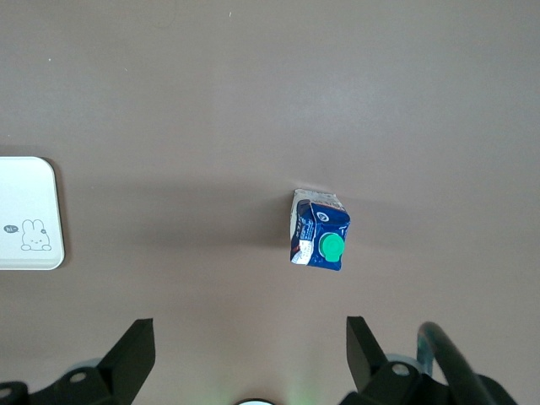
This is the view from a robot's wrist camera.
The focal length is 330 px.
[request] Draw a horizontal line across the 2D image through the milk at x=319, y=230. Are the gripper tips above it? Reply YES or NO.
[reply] NO
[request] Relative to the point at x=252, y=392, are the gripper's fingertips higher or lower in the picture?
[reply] higher
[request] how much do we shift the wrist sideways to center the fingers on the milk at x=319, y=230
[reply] 73 millimeters right
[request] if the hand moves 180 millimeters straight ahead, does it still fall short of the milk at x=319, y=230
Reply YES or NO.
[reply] YES
